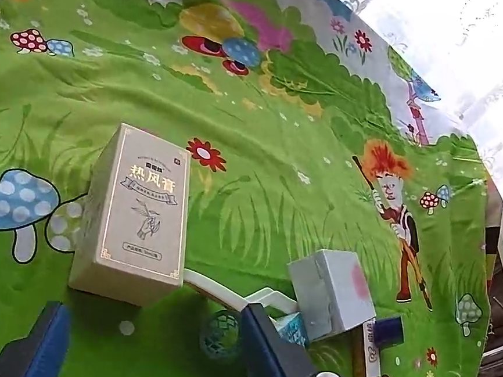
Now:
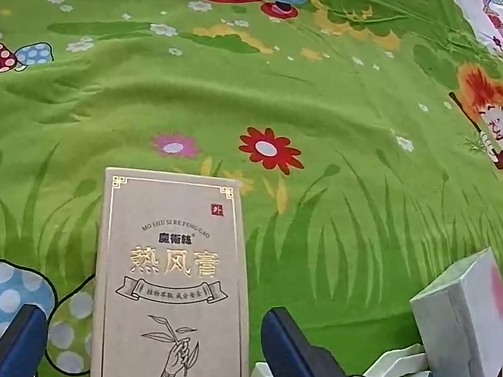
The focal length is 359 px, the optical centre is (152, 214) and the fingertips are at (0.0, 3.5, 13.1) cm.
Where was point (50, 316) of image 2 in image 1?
[53, 210]
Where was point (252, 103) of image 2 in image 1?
[201, 123]
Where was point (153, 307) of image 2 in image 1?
[139, 196]
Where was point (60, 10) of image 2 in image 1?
[83, 22]
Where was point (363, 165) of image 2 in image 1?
[268, 182]
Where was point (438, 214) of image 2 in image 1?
[320, 228]
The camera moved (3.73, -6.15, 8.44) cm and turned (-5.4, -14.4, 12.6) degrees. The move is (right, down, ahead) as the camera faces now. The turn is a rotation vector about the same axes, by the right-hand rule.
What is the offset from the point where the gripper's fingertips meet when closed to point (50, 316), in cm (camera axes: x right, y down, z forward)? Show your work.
Same point in image 1: (53, 210)
Lens distortion: small
Without the rotation = (53, 210) rotated by (5.4, 14.4, -12.6) degrees = (143, 188)
Parallax in y = 188 - 316 = -128 px
Pixels from centre = 188 - 214 = -26 px
Depth = (focal length * move down - pixels from centre * move ahead) / parallax = (359 * (-6.15) - (-26) * 8.44) / (-128) = (-2207.85 - (-219.44)) / (-128) = -1988.41 / (-128) = 15.5 cm
Right of the camera ≈ -4.6 cm
Down from the camera ≈ 4.6 cm
From the fingertips = (right, down, depth) - fingertips = (-4.6, 4.6, 15.5) - (0.0, 3.5, 13.1) = (-4.6, 1.1, 2.4) cm
If I closed now, would that point be between the fingertips? no
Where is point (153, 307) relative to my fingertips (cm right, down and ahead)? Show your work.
Same point in image 1: (139, 196)
Lens distortion: small
Without the rotation = (139, 196) rotated by (5.4, 14.4, -12.6) degrees = (222, 154)
Parallax in y = 154 - 307 = -153 px
Pixels from centre = 154 - 214 = -60 px
Depth = (focal length * move down - pixels from centre * move ahead) / parallax = (359 * (-6.15) - (-60) * 8.44) / (-153) = (-2207.85 - (-506.4)) / (-153) = -1701.45 / (-153) = 11.1 cm
Right of the camera = (x - centre x) * depth / focal length = (153 - 152) * 11.1 / 359 = 0.0 cm
Down from the camera = (y - centre y) * depth / focal length = (307 - 214) * 11.1 / 359 = 2.9 cm
From the fingertips = (right, down, depth) - fingertips = (0.0, 2.9, 11.1) - (0.0, 3.5, 13.1) = (0.0, -0.6, -2.0) cm
If I closed now, would that point be between the fingertips? maybe
